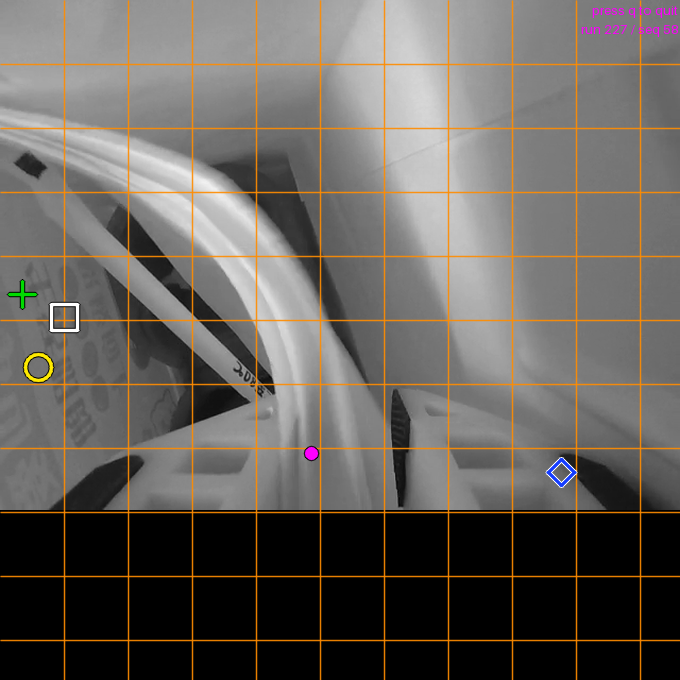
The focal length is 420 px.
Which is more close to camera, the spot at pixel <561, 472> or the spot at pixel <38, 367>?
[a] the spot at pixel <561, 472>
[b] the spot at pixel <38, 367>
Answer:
[a] the spot at pixel <561, 472>
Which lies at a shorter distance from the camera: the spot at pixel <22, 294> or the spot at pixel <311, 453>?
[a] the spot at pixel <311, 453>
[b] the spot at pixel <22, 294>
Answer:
[a] the spot at pixel <311, 453>
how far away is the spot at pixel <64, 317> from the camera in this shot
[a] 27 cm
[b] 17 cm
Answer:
[b] 17 cm
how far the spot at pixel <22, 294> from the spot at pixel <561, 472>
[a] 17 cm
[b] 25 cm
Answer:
[a] 17 cm
